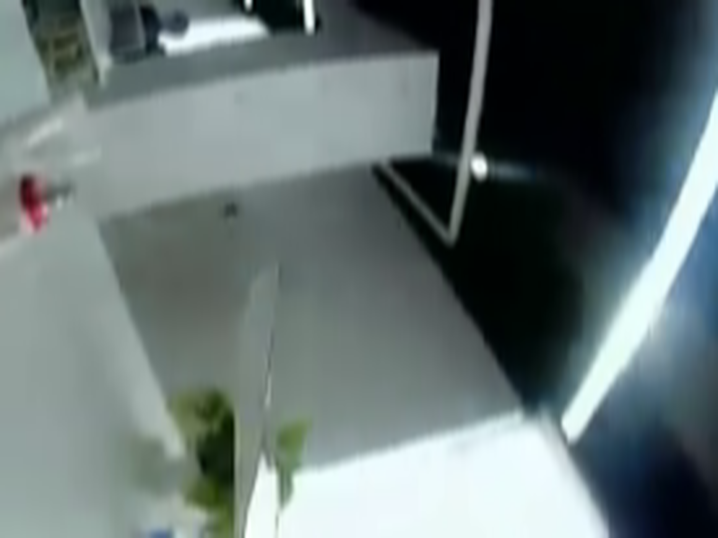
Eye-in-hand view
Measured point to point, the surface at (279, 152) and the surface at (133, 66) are 1.0 m apart.
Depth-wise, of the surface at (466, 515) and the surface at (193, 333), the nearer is the surface at (466, 515).
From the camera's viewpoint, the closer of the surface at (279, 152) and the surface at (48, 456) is the surface at (48, 456).
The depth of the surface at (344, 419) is 2.8 m.
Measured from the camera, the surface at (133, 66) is 2.8 m away.
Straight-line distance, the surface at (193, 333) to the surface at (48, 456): 2.5 m.
